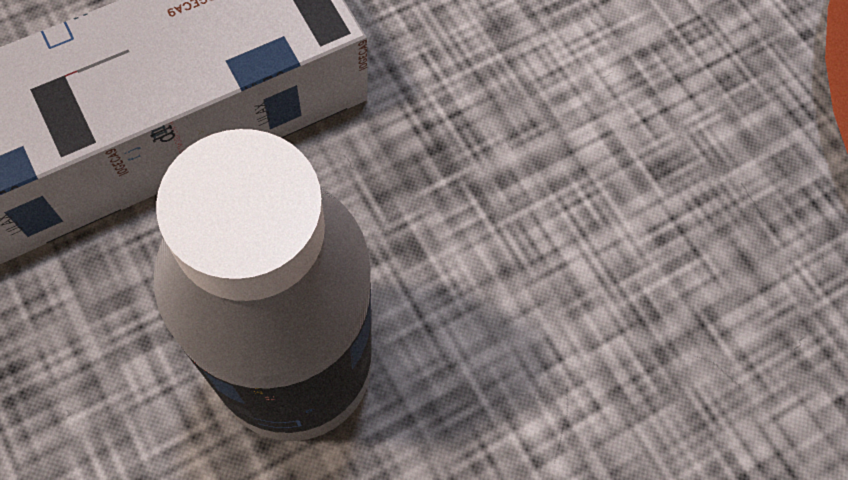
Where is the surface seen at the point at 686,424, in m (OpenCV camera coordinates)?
(0.081, 0.057, 0.282)

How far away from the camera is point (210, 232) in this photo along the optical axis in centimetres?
16.5

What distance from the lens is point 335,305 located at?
0.191 meters

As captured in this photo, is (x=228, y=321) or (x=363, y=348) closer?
(x=228, y=321)

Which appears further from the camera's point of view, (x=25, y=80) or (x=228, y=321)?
(x=25, y=80)

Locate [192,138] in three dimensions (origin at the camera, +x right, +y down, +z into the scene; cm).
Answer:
(-7.2, -3.1, 28.2)

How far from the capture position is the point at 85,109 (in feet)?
0.877

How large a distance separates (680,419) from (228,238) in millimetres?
174

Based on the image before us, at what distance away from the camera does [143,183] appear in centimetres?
29.0

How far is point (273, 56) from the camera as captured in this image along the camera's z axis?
277 mm

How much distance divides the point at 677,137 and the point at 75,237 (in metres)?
0.206

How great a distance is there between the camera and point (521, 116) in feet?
1.046

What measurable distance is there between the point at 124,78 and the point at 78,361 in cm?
8.7

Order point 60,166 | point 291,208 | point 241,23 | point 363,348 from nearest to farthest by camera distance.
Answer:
1. point 291,208
2. point 363,348
3. point 60,166
4. point 241,23

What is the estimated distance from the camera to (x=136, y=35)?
277 mm

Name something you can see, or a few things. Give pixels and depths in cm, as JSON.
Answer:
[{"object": "bottle", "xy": [265, 283], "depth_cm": 16.7}]

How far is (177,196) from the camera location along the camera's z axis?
6.59 inches

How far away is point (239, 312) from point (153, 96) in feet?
0.378
